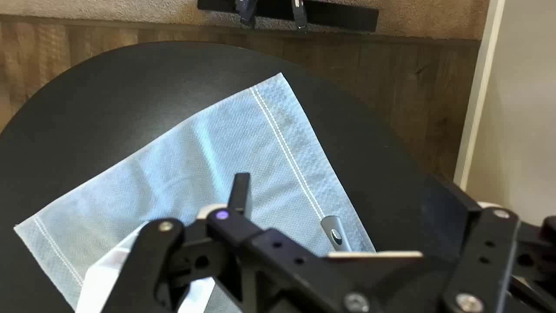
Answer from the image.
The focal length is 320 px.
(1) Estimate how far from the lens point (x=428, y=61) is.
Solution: 140.0 cm
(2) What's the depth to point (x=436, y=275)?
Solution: 8.9 cm
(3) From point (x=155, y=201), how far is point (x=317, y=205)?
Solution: 31.2 cm
